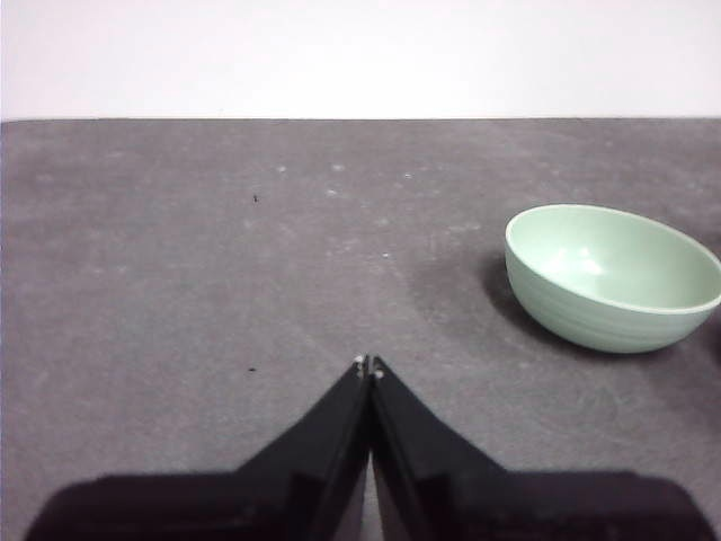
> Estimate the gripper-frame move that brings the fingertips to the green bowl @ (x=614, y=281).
right 18.4 cm / down 7.0 cm / forward 24.3 cm
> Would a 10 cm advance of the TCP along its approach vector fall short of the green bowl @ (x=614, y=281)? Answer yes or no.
yes
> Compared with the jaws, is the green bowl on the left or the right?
right
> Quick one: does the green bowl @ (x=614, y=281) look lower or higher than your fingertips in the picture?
higher
